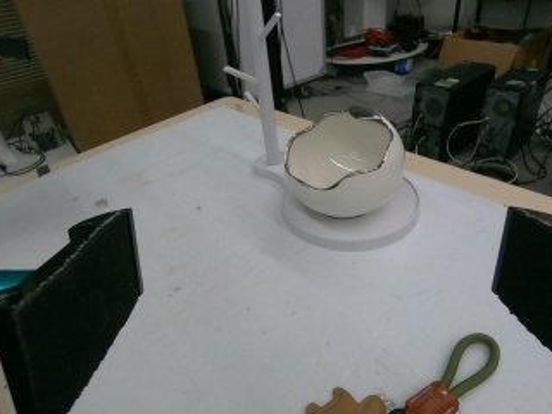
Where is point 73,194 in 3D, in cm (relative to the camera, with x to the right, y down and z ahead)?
(-31.5, -2.0, 58.0)

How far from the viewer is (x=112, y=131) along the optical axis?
6.574 feet

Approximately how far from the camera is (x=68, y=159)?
0.714 m

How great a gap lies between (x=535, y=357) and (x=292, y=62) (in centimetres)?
239.8

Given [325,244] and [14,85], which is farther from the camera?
[14,85]

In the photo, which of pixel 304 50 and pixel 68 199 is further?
pixel 304 50

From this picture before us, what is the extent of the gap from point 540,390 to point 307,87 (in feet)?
8.886

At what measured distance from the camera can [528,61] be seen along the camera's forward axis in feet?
7.323

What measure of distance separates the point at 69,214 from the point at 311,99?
2.264 m

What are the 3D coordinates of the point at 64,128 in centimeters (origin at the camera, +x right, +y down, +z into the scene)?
(-128.1, -47.6, 225.8)

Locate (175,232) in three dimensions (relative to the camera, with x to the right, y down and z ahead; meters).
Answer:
(-0.127, 0.031, 0.472)

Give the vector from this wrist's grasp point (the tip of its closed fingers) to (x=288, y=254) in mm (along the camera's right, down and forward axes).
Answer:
(6, 46, 303)

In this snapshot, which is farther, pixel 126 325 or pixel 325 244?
pixel 325 244

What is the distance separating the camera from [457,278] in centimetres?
36.1

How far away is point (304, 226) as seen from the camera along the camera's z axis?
0.432 m

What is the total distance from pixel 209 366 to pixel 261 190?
0.266 m

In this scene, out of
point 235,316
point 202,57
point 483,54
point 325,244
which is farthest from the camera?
point 202,57

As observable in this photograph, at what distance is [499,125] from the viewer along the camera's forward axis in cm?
162.0

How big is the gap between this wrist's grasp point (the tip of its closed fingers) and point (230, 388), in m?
0.234

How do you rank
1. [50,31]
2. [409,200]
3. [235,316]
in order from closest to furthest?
[235,316] < [409,200] < [50,31]

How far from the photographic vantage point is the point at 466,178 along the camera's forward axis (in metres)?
0.519

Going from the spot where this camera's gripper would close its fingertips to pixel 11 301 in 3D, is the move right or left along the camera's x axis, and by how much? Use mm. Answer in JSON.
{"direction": "left", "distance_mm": 47}

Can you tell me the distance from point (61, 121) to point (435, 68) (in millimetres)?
2633

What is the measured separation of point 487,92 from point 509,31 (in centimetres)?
114.7

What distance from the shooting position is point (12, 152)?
209.0cm

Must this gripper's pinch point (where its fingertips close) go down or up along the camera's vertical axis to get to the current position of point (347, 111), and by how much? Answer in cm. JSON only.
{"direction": "up", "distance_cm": 12.0}

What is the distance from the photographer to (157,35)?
6.096ft
